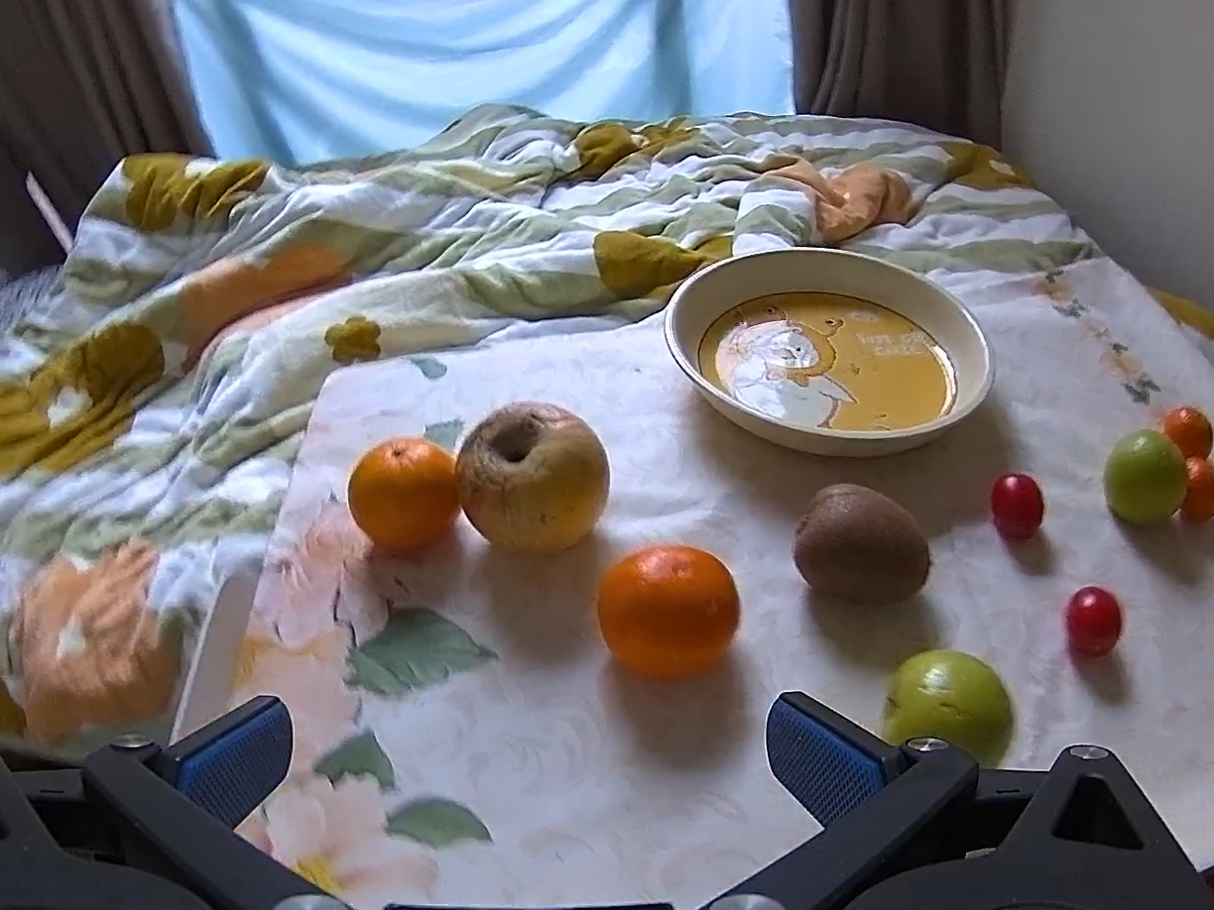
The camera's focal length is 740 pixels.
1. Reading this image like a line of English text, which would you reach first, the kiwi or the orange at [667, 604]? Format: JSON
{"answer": "the orange"}
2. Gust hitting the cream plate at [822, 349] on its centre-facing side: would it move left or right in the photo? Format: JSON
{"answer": "right"}
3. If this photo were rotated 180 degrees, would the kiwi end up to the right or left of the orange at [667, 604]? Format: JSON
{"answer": "left"}
